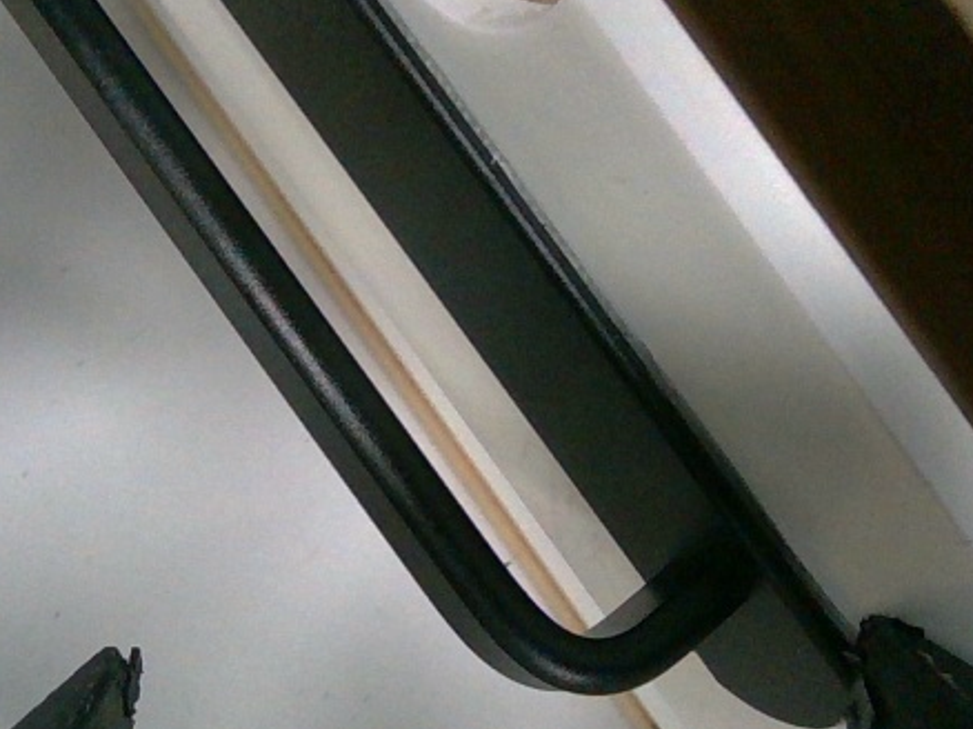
### How big is the gap between the gripper tips and the handle at x=276, y=354?
about 3.9 cm

